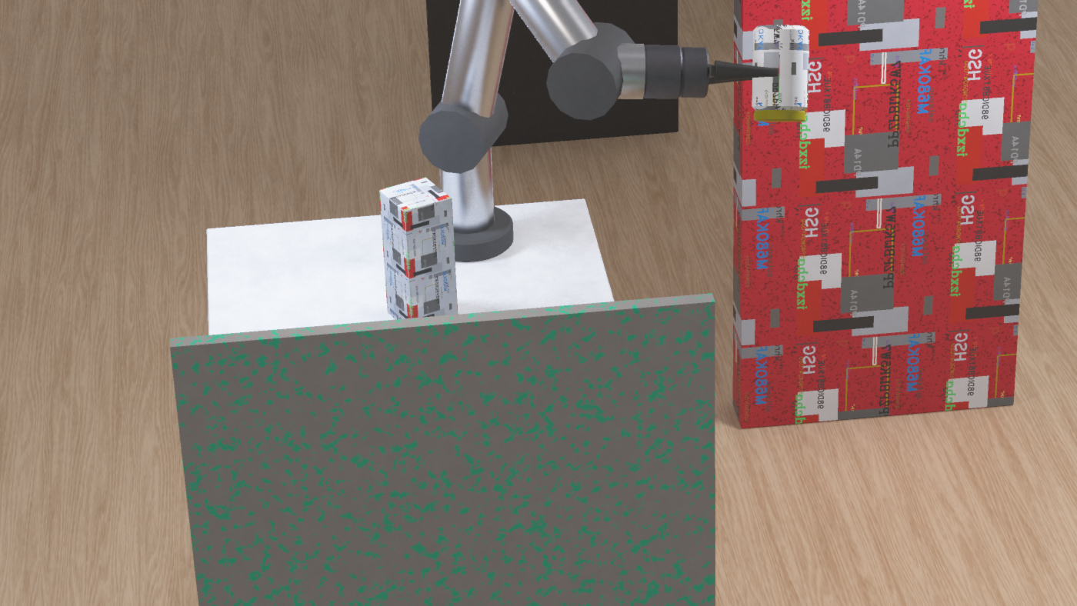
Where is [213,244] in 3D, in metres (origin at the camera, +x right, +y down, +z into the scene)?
(-0.493, -0.089, 4.168)

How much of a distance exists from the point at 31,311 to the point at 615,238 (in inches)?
48.61

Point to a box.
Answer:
(418, 250)

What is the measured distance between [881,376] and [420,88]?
1.82m

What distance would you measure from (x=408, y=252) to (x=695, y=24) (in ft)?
10.25

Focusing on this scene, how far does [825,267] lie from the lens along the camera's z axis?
5.01m

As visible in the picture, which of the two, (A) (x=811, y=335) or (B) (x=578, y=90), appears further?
(A) (x=811, y=335)

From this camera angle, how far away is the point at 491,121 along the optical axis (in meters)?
4.02

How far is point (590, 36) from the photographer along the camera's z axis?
3.82m

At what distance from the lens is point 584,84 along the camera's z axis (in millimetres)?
3792

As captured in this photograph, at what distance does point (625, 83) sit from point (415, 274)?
1.307ft

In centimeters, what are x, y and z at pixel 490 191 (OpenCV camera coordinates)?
(-7.2, -16.7, 408.7)

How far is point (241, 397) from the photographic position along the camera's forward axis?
120.21 inches

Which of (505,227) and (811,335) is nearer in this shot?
(505,227)

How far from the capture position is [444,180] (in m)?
4.07

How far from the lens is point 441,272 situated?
388.3 cm

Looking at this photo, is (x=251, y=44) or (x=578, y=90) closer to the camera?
(x=578, y=90)

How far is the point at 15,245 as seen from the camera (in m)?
5.92
